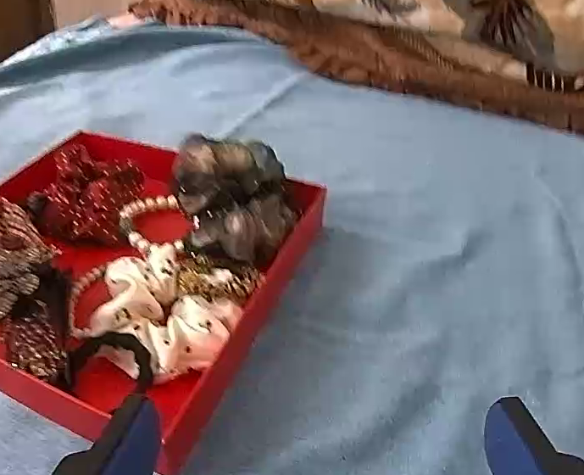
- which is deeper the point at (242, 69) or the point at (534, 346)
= point at (242, 69)
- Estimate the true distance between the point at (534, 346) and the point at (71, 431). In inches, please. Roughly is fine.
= 11
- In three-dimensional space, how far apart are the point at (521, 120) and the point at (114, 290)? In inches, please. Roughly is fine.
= 21
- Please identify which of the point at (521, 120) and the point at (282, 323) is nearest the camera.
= point at (282, 323)
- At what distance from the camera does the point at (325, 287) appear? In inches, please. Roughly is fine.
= 13
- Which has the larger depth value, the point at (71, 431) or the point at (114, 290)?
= point at (114, 290)
